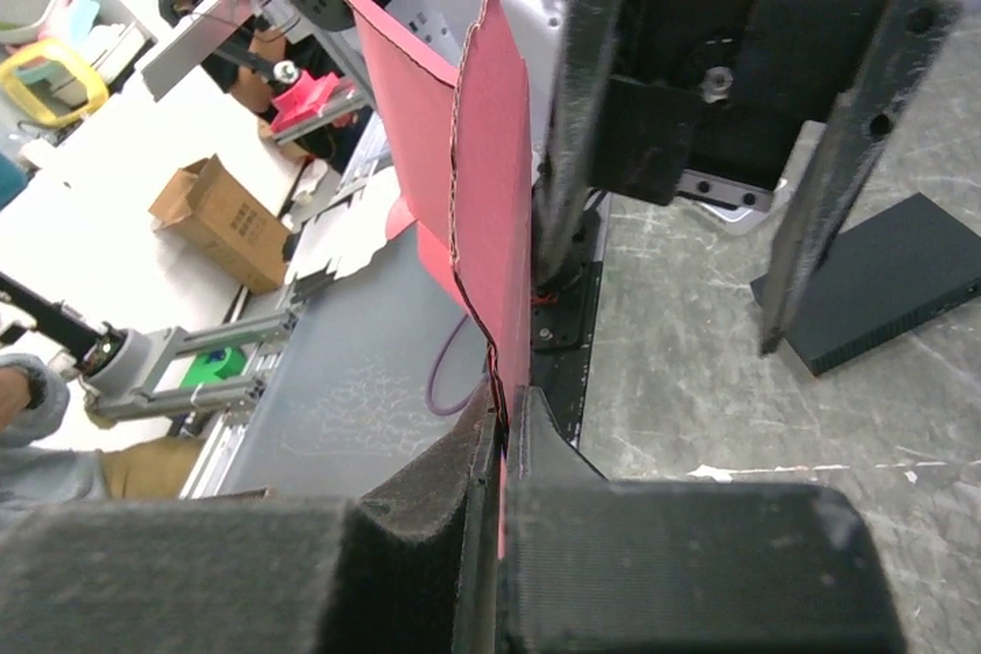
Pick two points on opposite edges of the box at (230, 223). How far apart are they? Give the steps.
Actual size: about 35.6 cm
Edges: (208, 257), (250, 194)
Size in the image = sqrt((250 - 208)^2 + (257 - 194)^2) = 76 px
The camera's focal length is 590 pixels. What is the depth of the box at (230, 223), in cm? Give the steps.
Distance from the camera = focal length * actual size / size in the image = 590 * 35.6 / 76 = 276.4 cm
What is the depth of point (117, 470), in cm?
101.4
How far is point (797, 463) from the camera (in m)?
0.439
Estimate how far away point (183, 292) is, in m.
2.652
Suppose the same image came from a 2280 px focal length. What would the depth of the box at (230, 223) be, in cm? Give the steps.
Distance from the camera = focal length * actual size / size in the image = 2280 * 35.6 / 76 = 1068.0 cm
